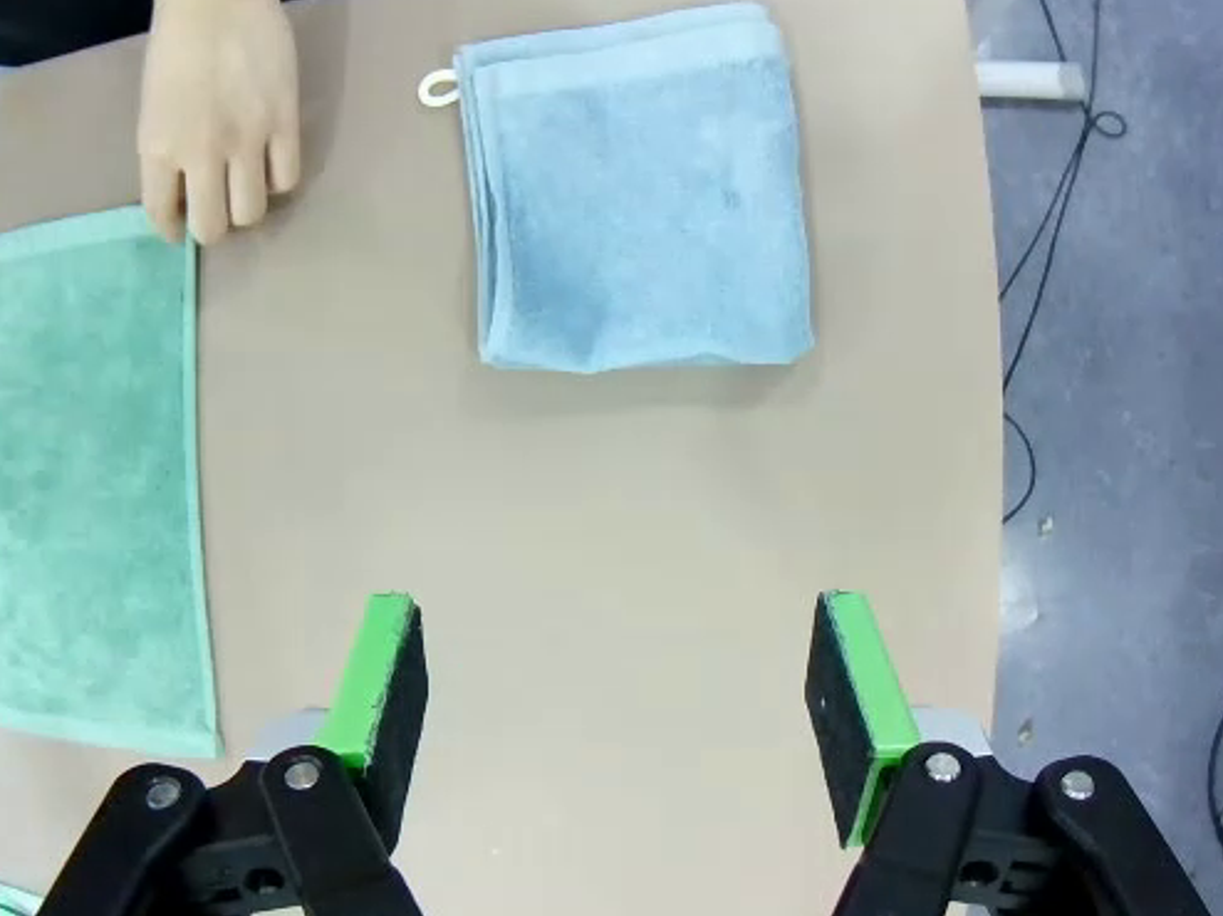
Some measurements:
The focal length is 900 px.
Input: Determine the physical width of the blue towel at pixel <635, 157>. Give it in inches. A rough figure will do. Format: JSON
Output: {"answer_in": 7}
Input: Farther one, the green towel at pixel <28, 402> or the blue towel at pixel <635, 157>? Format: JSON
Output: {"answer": "green towel"}
